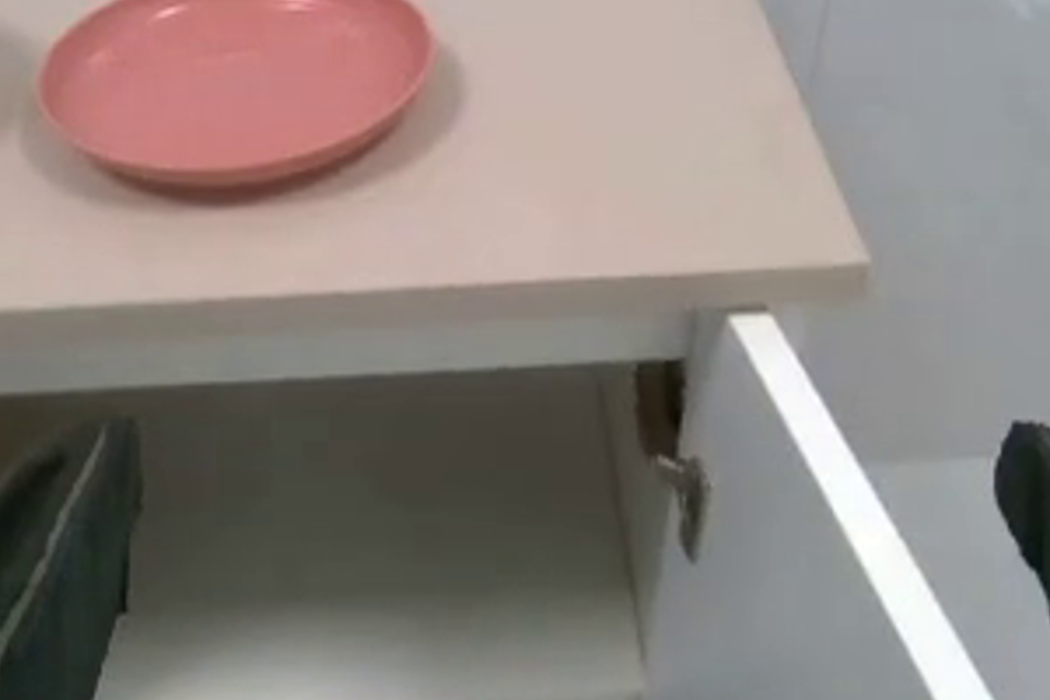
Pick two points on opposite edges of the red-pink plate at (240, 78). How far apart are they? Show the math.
Physical size ≈ 16.8 cm
Edges: (43, 78), (425, 78)
Apparent size = 425 − 43 = 382 px
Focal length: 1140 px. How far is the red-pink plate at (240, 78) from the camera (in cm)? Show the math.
Depth = focal length × physical size ÷ apparent size = 1140 × 16.8 ÷ 382 = 50.1 cm
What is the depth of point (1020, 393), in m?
1.381
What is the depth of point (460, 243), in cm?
44.8
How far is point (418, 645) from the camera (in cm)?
75.9
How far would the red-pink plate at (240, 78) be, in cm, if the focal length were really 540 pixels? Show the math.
Depth = focal length × physical size ÷ apparent size = 540 × 16.8 ÷ 382 = 23.7 cm
